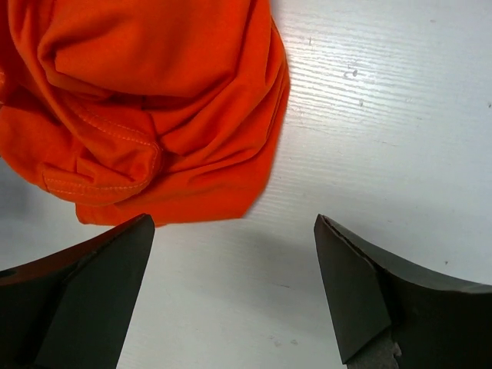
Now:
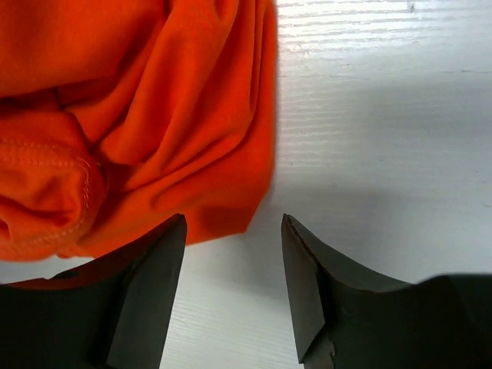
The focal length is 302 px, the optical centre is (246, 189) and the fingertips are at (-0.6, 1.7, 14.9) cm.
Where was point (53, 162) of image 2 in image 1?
[136, 140]
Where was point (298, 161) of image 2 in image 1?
[284, 176]
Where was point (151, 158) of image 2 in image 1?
[193, 153]
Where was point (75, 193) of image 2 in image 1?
[147, 163]
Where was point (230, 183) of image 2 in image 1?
[241, 180]
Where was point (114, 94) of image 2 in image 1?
[186, 109]
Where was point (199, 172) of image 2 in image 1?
[223, 169]
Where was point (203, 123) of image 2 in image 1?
[236, 138]
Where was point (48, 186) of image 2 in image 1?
[128, 155]
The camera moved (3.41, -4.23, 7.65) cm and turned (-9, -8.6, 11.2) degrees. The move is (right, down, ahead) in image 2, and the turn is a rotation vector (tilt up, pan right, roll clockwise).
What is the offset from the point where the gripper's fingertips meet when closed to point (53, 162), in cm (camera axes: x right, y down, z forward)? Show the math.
In image 1: (136, 140)
Lens distortion: small
Without the rotation = (136, 140) rotated by (9, 8.6, -11.2) degrees = (170, 111)
Disparity in x = 170 - 53 = 117 px
Pixels from centre = 170 - 246 = -76 px
Depth = (focal length * move right - pixels from centre * move ahead) / disparity = (302 * 3.41 - (-76) * 7.65) / 117 = (1029.82 - (-581.4)) / 117 = 1611.22 / 117 = 13.8 cm
Right of the camera = (x - centre x) * depth / focal length = (53 - 246) * 13.8 / 302 = -8.8 cm
Down from the camera = (y - centre y) * depth / focal length = (162 - 189) * 13.8 / 302 = -1.2 cm
From the fingertips = (right, down, depth) - fingertips = (-8.8, -1.2, 13.8) - (-0.6, 1.7, 14.9) = (-8.2, -2.9, -1.1) cm
Would the fingertips close on that exact spot? no
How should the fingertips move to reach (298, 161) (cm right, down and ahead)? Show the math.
In image 1: (284, 176)
Lens distortion: small
Without the rotation = (284, 176) rotated by (9, 8.6, -11.2) degrees = (324, 115)
Disparity in y = 115 - 161 = -46 px
Pixels from centre = 115 - 189 = -74 px
Depth = (focal length * move down - pixels from centre * move ahead) / disparity = (302 * (-4.23) - (-74) * 7.65) / (-46) = (-1277.46 - (-566.1)) / (-46) = -711.36 / (-46) = 15.5 cm
Right of the camera = (x - centre x) * depth / focal length = (298 - 246) * 15.5 / 302 = 2.7 cm
Down from the camera = (y - centre y) * depth / focal length = (161 - 189) * 15.5 / 302 = -1.4 cm
From the fingertips = (right, down, depth) - fingertips = (2.7, -1.4, 15.5) - (-0.6, 1.7, 14.9) = (3.3, -3.1, 0.6) cm
Would the fingertips close on that exact spot? no
